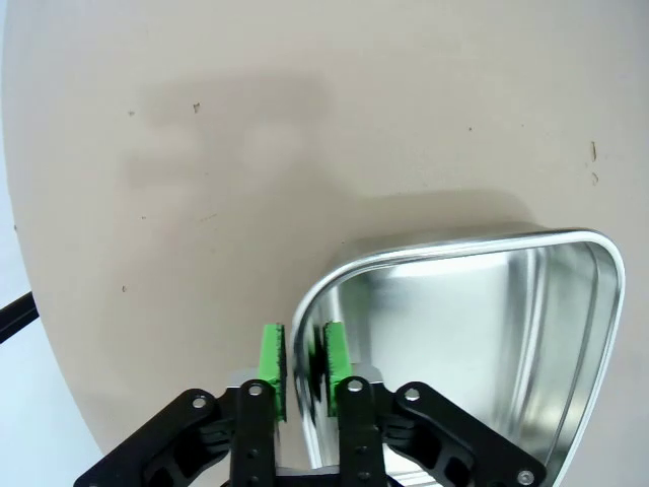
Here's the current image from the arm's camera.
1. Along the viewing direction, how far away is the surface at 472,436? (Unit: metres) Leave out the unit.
0.083
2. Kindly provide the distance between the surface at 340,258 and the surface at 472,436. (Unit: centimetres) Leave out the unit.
9.6
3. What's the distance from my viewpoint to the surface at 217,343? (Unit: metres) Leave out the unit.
0.175
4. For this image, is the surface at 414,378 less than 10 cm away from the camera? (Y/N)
N
